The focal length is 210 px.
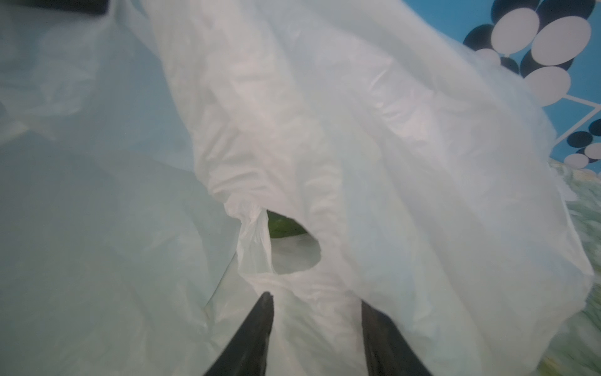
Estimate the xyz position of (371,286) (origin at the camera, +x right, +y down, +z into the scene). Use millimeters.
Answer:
(20, 37, 78)

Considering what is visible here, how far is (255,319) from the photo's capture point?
0.233 feet

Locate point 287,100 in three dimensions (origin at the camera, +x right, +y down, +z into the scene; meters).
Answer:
(-0.009, -0.023, 0.064)

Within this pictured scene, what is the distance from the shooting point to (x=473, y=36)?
35.7 cm

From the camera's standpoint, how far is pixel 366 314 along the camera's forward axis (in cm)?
8.3

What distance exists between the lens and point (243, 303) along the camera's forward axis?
197 mm

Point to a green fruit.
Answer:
(285, 224)

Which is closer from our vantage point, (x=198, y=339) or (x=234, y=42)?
(x=234, y=42)

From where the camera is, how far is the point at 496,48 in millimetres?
343

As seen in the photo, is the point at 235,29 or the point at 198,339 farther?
the point at 198,339

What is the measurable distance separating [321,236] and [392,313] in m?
0.04

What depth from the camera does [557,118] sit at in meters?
0.33

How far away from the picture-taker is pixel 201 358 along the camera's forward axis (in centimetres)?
17.4

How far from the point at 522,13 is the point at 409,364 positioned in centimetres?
46.2

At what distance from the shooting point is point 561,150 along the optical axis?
13.31 inches

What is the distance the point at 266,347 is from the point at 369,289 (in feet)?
0.15

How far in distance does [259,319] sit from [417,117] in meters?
0.10
